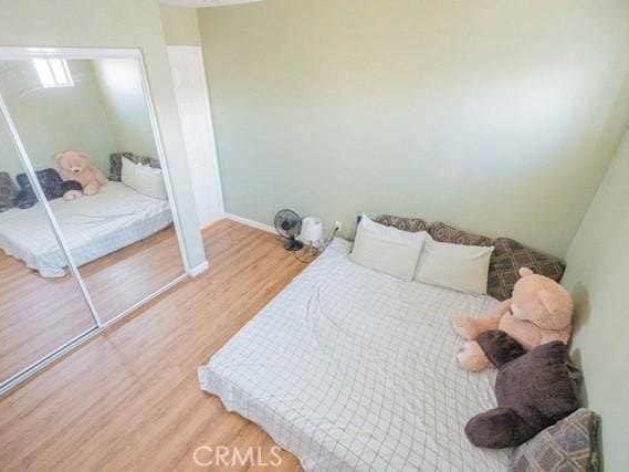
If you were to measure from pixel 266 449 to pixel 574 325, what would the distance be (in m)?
1.79

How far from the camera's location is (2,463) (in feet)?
4.88

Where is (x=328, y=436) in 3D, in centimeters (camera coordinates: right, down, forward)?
(6, 92, 135)

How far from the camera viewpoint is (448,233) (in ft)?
8.00

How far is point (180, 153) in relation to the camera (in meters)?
2.49

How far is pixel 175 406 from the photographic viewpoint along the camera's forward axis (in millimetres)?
1771

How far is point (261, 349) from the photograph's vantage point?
1.76 metres

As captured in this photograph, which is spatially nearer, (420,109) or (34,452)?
(34,452)

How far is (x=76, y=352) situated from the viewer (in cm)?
211

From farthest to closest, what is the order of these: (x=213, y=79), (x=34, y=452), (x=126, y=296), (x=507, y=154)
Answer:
(x=213, y=79) > (x=126, y=296) > (x=507, y=154) > (x=34, y=452)

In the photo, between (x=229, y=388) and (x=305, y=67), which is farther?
(x=305, y=67)

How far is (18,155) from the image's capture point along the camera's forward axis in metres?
1.65

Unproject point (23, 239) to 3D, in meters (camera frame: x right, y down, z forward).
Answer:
(-2.02, 0.02, 1.94)

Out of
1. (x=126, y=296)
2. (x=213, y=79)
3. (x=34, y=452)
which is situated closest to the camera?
(x=34, y=452)

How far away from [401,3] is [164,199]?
2.37 metres

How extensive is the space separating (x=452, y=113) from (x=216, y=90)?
2.44 metres

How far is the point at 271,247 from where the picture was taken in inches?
133

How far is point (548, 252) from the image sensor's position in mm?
2205

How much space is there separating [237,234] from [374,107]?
217cm

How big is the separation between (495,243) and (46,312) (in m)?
3.49

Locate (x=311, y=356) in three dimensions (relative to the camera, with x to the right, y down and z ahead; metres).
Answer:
(-0.02, 0.71, 1.73)

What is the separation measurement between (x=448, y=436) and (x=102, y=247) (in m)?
2.73

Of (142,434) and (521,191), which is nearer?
(142,434)
